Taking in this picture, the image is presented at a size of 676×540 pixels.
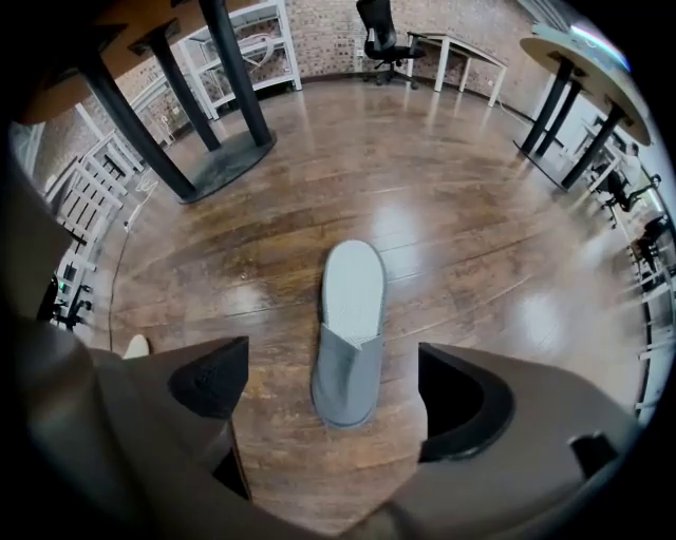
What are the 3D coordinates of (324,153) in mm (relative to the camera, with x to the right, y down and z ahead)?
(-41, -413, 505)

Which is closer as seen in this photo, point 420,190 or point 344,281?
point 344,281

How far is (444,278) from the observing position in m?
0.303

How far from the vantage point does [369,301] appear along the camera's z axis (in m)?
0.265

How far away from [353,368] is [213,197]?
2.272ft

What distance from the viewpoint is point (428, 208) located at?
374 mm

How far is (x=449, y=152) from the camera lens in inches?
18.87

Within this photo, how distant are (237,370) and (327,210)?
1.273 feet

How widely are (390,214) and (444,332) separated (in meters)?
0.293

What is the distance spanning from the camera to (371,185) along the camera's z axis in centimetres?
41.9

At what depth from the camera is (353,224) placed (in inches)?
14.67

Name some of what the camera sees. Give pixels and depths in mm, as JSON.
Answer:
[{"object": "slipper", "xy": [350, 331], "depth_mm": 248}]

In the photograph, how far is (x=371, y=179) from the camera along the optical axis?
0.428 meters

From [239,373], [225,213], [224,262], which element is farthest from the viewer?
[225,213]

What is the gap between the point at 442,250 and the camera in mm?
327

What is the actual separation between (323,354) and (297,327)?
0.270ft

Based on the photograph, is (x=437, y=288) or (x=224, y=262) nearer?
(x=437, y=288)

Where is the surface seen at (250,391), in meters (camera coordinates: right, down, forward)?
(-0.176, 0.258, 0.255)
